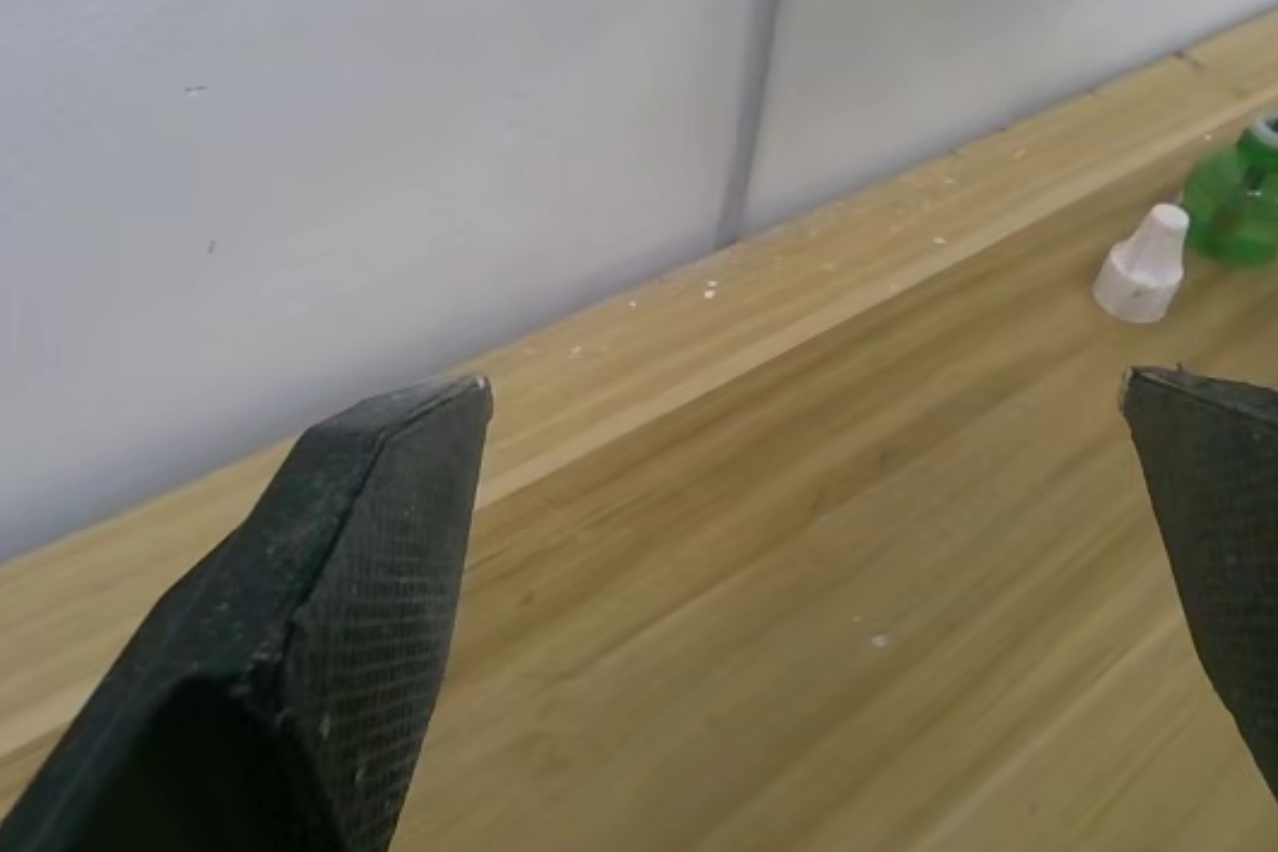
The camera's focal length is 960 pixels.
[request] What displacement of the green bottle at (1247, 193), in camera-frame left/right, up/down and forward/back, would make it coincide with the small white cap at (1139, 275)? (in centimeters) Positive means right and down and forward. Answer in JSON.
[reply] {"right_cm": -5.0, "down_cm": 3.2, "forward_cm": -1.9}
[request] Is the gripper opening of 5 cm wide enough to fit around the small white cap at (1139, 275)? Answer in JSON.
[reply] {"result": true}
